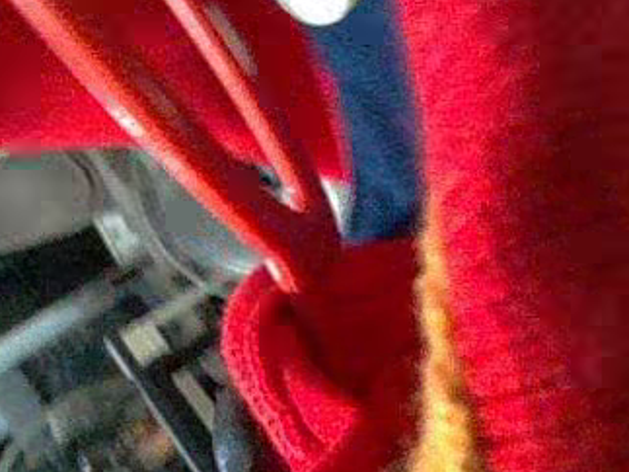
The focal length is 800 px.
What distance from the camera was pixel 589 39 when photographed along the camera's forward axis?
7.8 centimetres

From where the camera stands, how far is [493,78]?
0.251 ft

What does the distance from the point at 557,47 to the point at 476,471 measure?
0.04m

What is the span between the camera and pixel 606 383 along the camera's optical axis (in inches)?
2.40

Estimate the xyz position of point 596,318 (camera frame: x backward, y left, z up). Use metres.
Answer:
(-0.064, -0.023, -0.007)

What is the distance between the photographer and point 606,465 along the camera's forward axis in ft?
0.19

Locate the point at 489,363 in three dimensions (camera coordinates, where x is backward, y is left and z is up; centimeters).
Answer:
(-6.4, -1.4, -1.0)

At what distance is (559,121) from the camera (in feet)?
0.24

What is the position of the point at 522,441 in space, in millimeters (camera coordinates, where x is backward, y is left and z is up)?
(-60, -16, -16)

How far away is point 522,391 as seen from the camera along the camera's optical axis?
0.06m

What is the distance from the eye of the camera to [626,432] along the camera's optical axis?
0.06 metres

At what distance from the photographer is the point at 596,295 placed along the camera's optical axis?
66mm

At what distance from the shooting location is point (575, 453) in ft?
0.19
